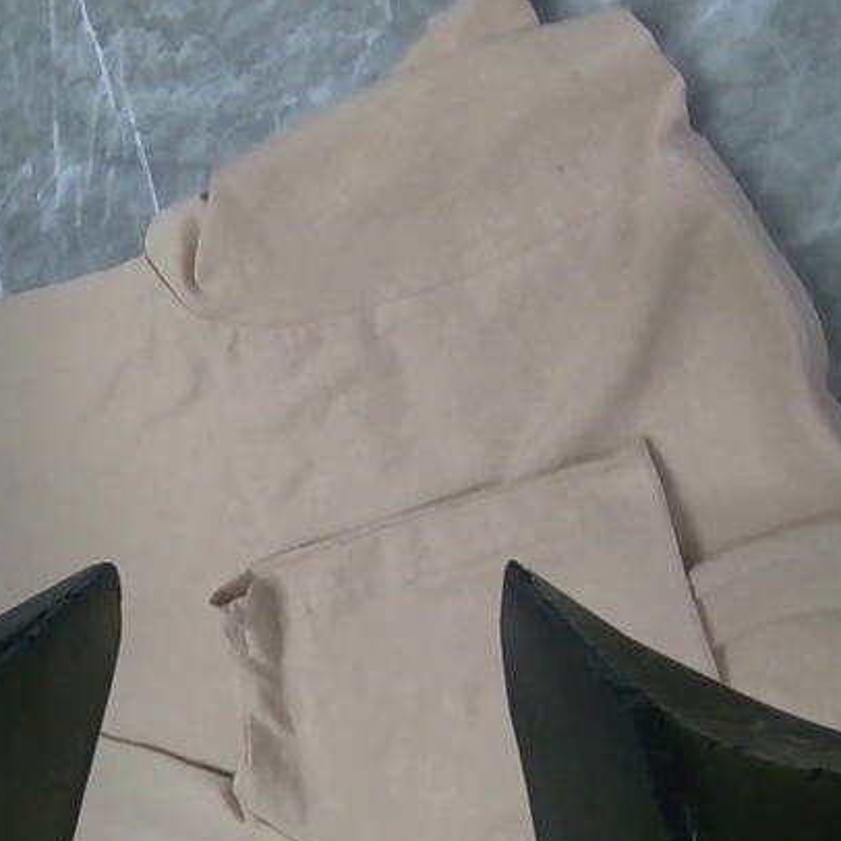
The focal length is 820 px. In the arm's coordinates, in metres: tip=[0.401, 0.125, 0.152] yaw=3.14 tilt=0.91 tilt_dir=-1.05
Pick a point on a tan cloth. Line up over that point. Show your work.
Tan cloth: pixel (481, 322)
Going straight down, the gripper lands at: (550, 498)
Error right in the image ≈ -0.023 m
Error up in the image ≈ 0.056 m
Image right, in the arm's axes = (cos(yaw), sin(yaw)) = (cos(3.14), sin(3.14)) = (-1.000, 0.002)
Image up, in the arm's axes = (-sin(yaw), cos(yaw)) = (-0.002, -1.000)
Move = error right * image right + error up * image up = -0.023 * (-1.000, 0.002) + 0.056 * (-0.002, -1.000) = (0.023, -0.056) m
New position = tip + move = (0.401, 0.125) + (0.023, -0.056) = (0.424, 0.069) m
Length of the move = sqrt(0.023^2 + (-0.056)^2) = 0.061 m
Lined up before moving (within 0.02 m)? 0.061 >= 0.02, so no
